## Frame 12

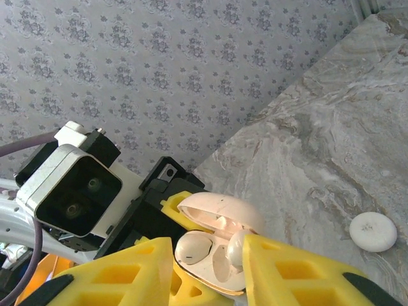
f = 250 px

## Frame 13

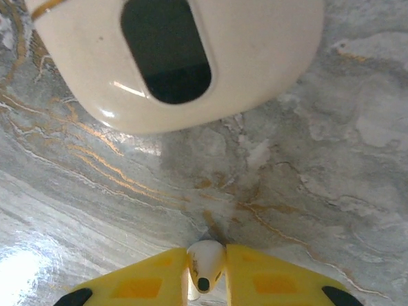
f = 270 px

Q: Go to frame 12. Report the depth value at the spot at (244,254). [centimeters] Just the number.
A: 8.7
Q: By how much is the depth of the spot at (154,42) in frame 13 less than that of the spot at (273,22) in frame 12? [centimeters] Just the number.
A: 58.1
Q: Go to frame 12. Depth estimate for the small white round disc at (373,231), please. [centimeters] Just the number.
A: 29.8
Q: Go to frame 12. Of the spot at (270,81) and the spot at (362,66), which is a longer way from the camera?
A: spot at (270,81)
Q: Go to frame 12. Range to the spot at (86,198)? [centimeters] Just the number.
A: 15.1
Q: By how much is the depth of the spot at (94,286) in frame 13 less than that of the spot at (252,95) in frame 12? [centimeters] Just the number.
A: 63.4
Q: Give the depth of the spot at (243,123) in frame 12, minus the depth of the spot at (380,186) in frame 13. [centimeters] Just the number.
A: 65.6
